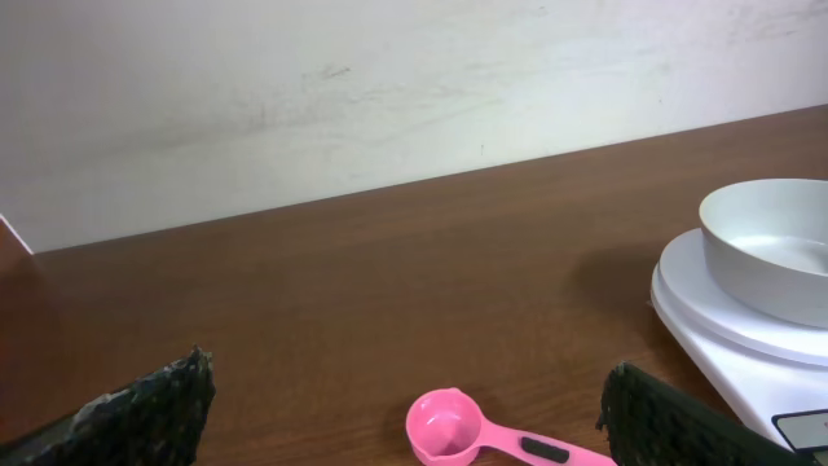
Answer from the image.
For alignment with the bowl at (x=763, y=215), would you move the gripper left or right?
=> The bowl at (x=763, y=215) is positioned to the gripper's right.
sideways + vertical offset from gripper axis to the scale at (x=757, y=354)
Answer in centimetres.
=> To center the scale at (x=757, y=354) on the tool axis, the gripper moves 20.7cm right and 10.3cm down.
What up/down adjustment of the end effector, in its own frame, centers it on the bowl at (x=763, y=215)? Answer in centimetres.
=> The up/down offset of the bowl at (x=763, y=215) from the tool axis, in the gripper's frame, is 5.1cm down.
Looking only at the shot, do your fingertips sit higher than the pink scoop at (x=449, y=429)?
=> Yes.
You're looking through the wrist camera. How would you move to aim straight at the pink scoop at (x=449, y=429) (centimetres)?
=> To point right at the pink scoop at (x=449, y=429), I need to shift 2.3cm right and 15.7cm down.
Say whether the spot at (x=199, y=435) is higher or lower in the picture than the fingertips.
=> The spot at (x=199, y=435) is lower in the picture.
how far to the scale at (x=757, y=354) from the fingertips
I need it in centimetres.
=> The gap between the jaw tips and the scale at (x=757, y=354) is about 26.1cm.
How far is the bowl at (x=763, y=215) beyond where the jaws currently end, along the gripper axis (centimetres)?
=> In the pointing direction, the distance still to close between the jaws and the bowl at (x=763, y=215) is 21.3cm.
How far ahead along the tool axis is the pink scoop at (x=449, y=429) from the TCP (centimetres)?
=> Counting only the direction the gripper points, the pink scoop at (x=449, y=429) is ahead of the jaw tips by 11.4cm.
